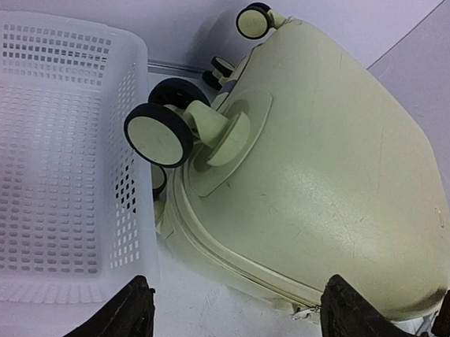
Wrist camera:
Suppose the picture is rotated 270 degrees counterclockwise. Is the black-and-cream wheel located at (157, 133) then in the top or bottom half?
top
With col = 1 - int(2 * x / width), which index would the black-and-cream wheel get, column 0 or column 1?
column 1
